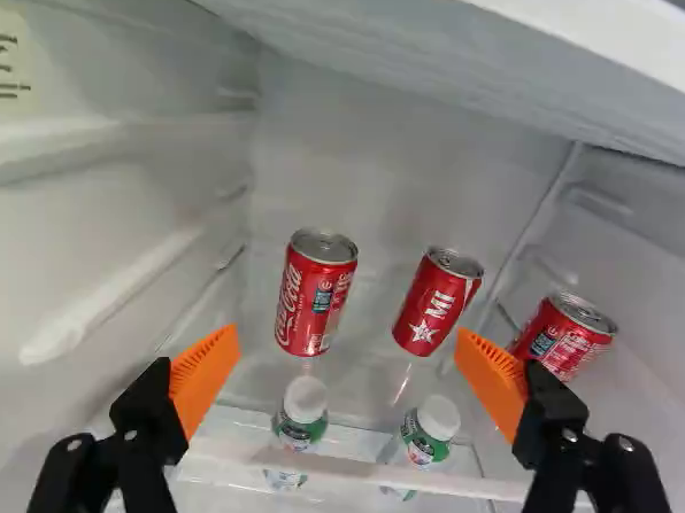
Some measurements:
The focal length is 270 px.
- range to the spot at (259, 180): 0.351 meters.
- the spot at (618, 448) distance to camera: 0.091 meters.
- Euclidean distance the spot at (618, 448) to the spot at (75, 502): 0.188 meters.
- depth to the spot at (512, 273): 0.386 meters.
